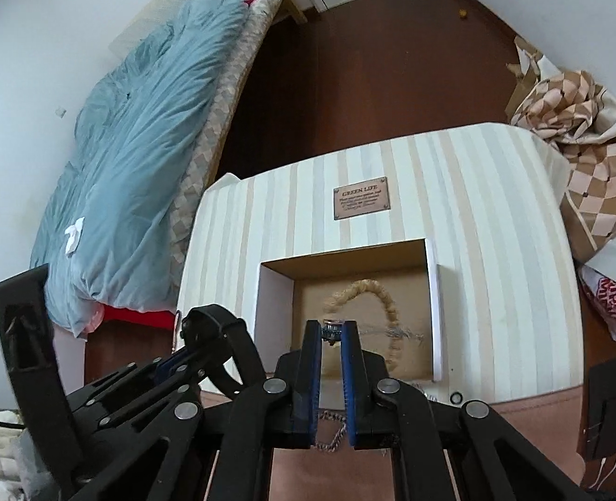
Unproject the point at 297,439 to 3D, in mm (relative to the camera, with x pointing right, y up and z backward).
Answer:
(-4, -49, -64)

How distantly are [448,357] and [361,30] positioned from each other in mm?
1746

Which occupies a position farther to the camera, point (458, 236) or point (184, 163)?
point (184, 163)

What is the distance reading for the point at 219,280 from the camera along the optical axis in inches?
17.13

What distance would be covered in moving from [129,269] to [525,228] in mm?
603

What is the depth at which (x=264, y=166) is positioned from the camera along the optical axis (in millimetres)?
1184

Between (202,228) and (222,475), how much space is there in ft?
1.642

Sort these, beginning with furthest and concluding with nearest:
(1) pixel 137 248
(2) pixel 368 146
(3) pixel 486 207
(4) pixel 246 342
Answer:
(1) pixel 137 248 > (2) pixel 368 146 > (3) pixel 486 207 > (4) pixel 246 342

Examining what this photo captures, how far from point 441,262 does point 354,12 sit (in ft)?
6.504

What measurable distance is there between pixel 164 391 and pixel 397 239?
0.908ft

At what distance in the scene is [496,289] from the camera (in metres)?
0.246

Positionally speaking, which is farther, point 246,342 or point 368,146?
point 368,146

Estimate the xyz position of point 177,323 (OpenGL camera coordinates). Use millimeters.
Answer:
(-228, -125, -454)

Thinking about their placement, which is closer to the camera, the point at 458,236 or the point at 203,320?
the point at 203,320

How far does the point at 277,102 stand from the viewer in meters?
1.336

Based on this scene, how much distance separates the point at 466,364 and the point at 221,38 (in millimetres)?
1063

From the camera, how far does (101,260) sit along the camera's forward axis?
44.1 cm

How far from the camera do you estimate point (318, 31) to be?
150.8cm

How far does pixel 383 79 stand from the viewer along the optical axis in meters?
1.053

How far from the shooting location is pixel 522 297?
228 millimetres

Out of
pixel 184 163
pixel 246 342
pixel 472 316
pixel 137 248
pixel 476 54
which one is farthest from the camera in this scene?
pixel 476 54

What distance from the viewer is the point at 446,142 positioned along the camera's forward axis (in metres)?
0.327

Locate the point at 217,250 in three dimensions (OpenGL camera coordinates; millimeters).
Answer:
(-149, 0, -461)
